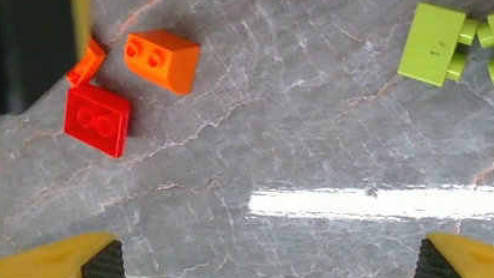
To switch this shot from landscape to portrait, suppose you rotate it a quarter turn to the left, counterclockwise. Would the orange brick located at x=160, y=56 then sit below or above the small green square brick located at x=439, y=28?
Below
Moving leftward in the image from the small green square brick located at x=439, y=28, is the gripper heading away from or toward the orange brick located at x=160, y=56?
Toward
